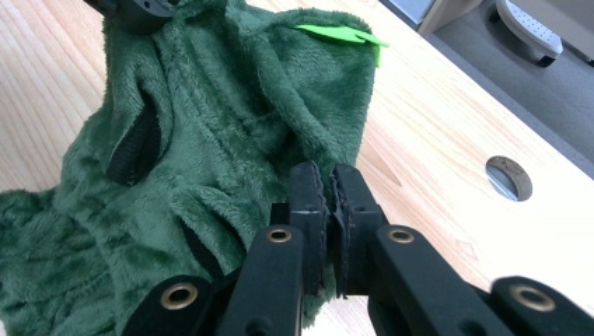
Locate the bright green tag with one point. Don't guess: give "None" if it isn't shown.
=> [339, 34]
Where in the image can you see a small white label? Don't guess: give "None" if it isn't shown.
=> None
